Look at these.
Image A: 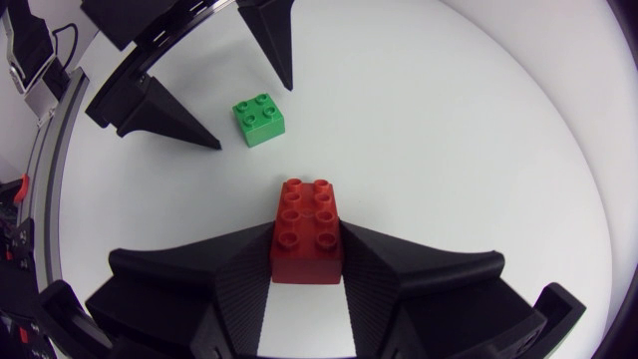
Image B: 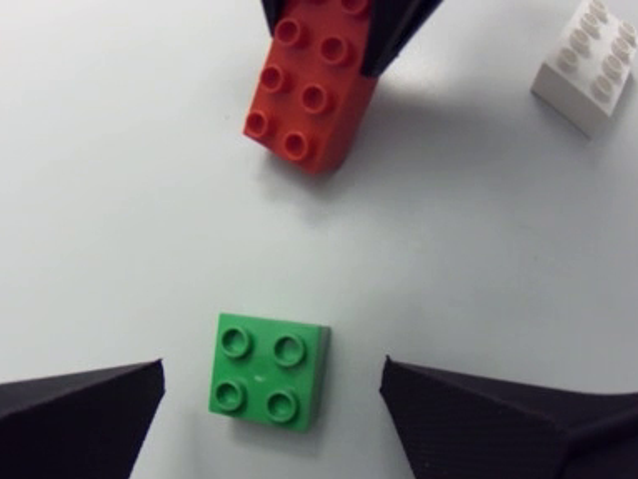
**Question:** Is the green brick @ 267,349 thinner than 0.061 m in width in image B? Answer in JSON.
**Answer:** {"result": true}

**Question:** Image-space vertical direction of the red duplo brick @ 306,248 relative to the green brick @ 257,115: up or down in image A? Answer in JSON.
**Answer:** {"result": "down"}

